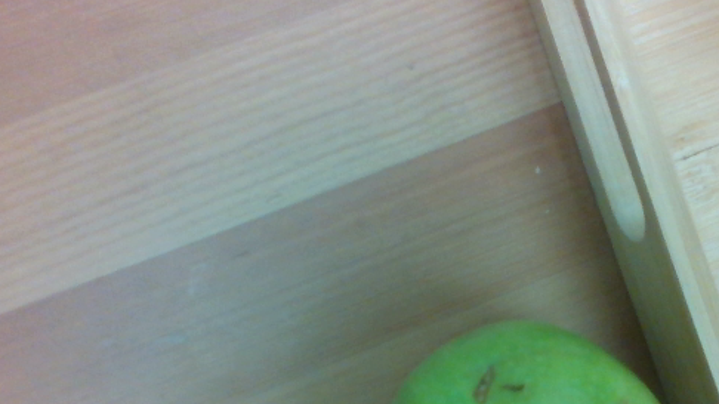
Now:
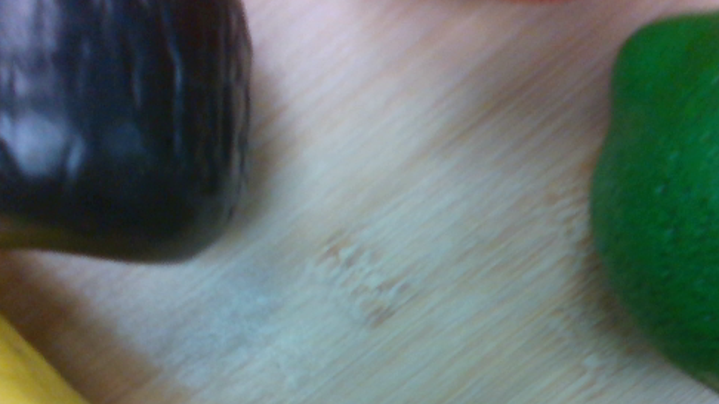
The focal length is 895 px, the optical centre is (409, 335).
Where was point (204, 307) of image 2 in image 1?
out of view
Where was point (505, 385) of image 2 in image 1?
out of view
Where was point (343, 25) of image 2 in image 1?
out of view
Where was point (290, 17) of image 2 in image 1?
out of view
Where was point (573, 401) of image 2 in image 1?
out of view
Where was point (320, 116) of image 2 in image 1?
out of view
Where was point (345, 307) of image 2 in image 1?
out of view
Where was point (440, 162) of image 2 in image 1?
out of view
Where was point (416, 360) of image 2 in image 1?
out of view
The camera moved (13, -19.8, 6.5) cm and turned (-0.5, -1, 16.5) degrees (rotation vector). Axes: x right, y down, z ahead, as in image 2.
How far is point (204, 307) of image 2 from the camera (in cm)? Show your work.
Match in image 1: out of view, so can't triangulate
Estimated depth ≈ 17.8 cm
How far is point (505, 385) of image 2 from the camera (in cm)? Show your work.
Match in image 1: out of view, so can't triangulate
Estimated depth ≈ 18.4 cm
